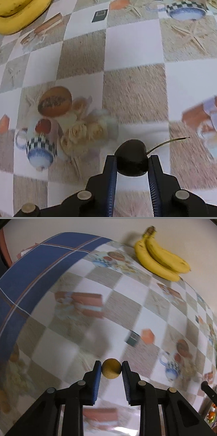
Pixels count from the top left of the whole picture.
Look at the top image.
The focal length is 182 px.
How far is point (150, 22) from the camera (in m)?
0.196
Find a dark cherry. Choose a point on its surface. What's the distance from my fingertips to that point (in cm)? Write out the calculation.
Where the fingertips would meet: at (131, 164), depth ≈ 12.9 cm
Dark cherry: at (132, 158), depth ≈ 12.5 cm
Ahead = object depth − fingertip depth = 12.5 − 12.9 = -0.4 cm
Right of the fingertips ≈ 0.0 cm
Down from the fingertips ≈ -0.6 cm
Distance = √(ahead² + right² + down²) = √((-0.4)² + 0.0² + (-0.6)²) = 0.7 cm
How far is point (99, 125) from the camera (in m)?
0.179
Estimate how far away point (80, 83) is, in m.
0.200
